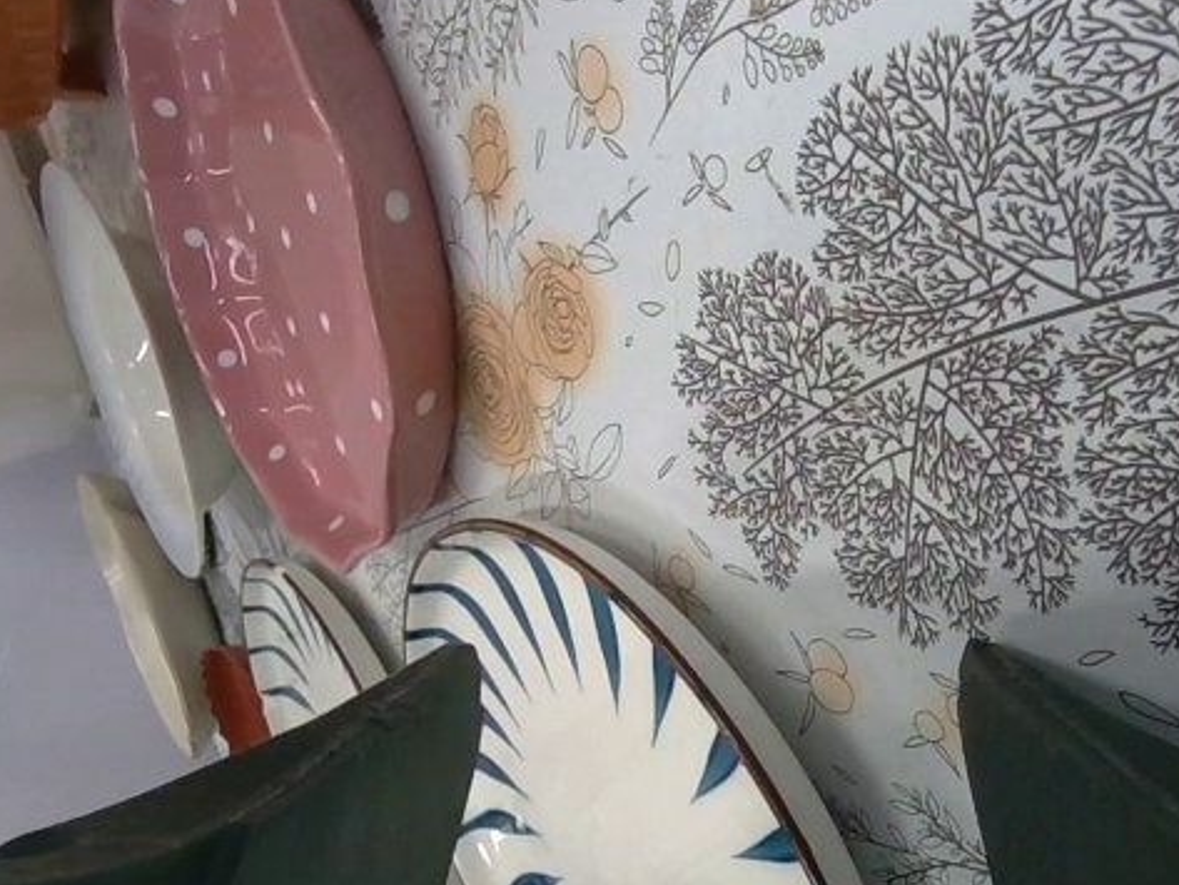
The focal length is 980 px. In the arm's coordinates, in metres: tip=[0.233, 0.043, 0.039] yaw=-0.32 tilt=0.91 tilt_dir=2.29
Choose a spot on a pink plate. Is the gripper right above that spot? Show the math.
Pink plate: at (287, 190)
Where the gripper would land: (857, 598)
Error right in the image ≈ -0.212 m
Error up in the image ≈ 0.049 m
Image right, in the arm's axes = (cos(yaw), sin(yaw)) = (cos(-0.32), sin(-0.32)) = (0.949, -0.315)
Image up, in the arm's axes = (-sin(yaw), cos(yaw)) = (0.315, 0.949)
Move = error right · image right + error up · image up = -0.212 · (0.949, -0.315) + 0.049 · (0.315, 0.949) = (-0.186, 0.113) m
Goal = tip + move = (0.233, 0.043) + (-0.186, 0.113) = (0.047, 0.156) m
Distance to move = √((-0.186)² + 0.113²) = 0.218 m
Lined up (within 0.02 m)? 0.218 ≥ 0.02, so no
